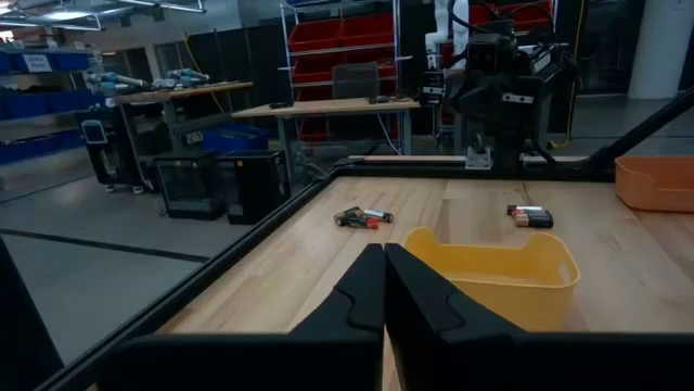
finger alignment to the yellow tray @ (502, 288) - 4.5 in right, 4.4 in down
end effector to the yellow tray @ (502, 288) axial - 5.9 in
